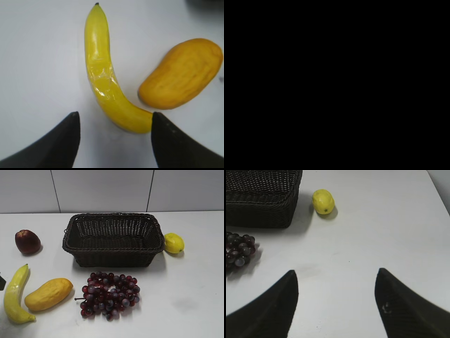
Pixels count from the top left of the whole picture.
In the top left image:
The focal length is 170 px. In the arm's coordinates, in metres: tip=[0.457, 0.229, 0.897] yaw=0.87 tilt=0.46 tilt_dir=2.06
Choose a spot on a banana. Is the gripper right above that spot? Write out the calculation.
Banana: pixel (109, 91)
Spot straight below the gripper: (98, 106)
Gap right in the image ≈ 0.013 m
Gap up in the image ≈ 0.020 m
Image right, in the arm's axes = (cos(yaw), sin(yaw)) = (cos(0.87), sin(0.87)) = (0.645, 0.764)
Image up, in the arm's axes = (-sin(yaw), cos(yaw)) = (-0.764, 0.645)
Move = gap right * image right + gap up * image up = 0.013 * (0.645, 0.764) + 0.020 * (-0.764, 0.645) = (-0.007, 0.023) m
Target = tip + move = (0.457, 0.229) + (-0.007, 0.023) = (0.450, 0.252) m
Distance to move = sqrt((-0.007)^2 + 0.023^2) = 0.024 m
Lined up (within 0.02 m)? 0.024 >= 0.02, so no
